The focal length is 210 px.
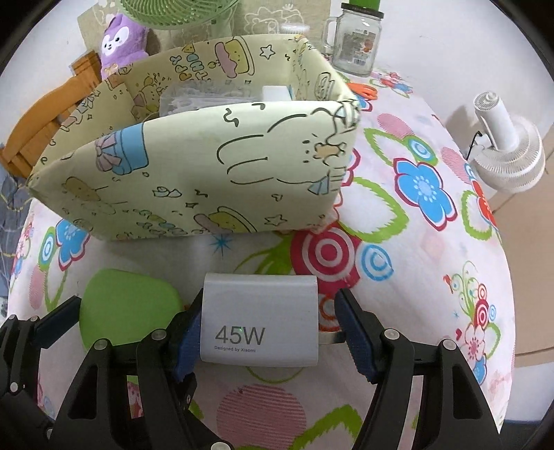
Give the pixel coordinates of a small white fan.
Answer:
[502,152]

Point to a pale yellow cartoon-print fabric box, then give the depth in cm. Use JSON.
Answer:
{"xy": [208, 180], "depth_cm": 8.6}

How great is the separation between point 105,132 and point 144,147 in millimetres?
140

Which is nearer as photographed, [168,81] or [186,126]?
[186,126]

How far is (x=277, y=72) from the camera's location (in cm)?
15.5

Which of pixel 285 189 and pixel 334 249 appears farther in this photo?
pixel 334 249

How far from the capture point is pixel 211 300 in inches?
3.70

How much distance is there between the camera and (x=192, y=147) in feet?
0.225

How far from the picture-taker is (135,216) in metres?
0.109

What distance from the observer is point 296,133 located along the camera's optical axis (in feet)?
0.226

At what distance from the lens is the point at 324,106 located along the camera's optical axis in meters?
0.062

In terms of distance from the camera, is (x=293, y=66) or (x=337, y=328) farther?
(x=293, y=66)

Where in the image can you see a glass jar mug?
(353, 42)

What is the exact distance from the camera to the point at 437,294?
12.6 centimetres

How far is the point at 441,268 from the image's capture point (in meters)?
0.134

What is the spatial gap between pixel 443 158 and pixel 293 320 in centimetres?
26.1

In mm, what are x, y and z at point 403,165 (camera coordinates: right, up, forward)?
(129, 72, 179)

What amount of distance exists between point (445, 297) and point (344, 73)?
36.5 cm

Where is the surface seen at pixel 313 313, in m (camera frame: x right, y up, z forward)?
(0.017, -0.035, 0.091)

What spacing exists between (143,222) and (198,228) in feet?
0.124
